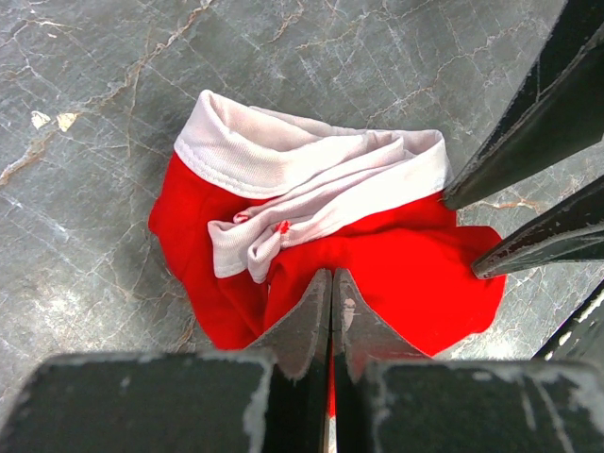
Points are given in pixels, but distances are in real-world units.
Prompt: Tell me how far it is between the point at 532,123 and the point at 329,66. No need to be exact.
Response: Looks like 9 centimetres.

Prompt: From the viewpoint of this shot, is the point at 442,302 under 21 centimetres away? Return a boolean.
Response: true

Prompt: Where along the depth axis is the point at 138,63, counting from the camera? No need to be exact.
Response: Looks like 15 centimetres.

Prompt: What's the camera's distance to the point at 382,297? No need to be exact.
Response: Close to 15 centimetres.

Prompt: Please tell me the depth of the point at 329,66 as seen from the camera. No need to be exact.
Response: I'd estimate 17 centimetres.

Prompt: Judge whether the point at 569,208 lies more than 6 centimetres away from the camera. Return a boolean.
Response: true

